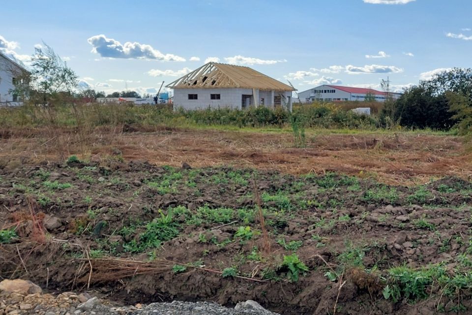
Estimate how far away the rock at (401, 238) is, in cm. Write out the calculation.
Edge pixels: (401, 231), (401, 244)
Actual size ≈ 12.7 cm
Size in pixels = 244 − 231 = 13 px
Focal length ≈ 470 px
Distance = focal length × actual size ÷ size in pixels = 470 × 12.7 ÷ 13 = 459.2 cm
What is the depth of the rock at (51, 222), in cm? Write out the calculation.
Edge pixels: (43, 222), (61, 222)
Actual size ≈ 20.4 cm
Size in pixels = 61 − 43 = 18 px
Distance = focal length × actual size ÷ size in pixels = 470 × 20.4 ÷ 18 = 532.7 cm
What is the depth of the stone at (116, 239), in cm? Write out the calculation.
Edge pixels: (108, 239), (122, 238)
Actual size ≈ 14.1 cm
Size in pixels = √((122 − 108)² + (239 − 238)²) = 14 px
Distance = focal length × actual size ÷ size in pixels = 470 × 14.1 ÷ 14 = 473.4 cm
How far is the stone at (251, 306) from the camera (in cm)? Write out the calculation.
Edge pixels: (234, 308), (265, 309)
Actual size ≈ 24.9 cm
Size in pixels = √((265 − 234)² + (309 − 308)²) = 31 px
Distance = focal length × actual size ÷ size in pixels = 470 × 24.9 ÷ 31 = 377.5 cm
